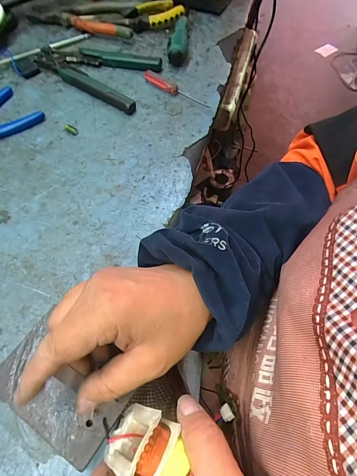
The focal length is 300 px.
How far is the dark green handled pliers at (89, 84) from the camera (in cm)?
44.2
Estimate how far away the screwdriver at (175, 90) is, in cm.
42.1
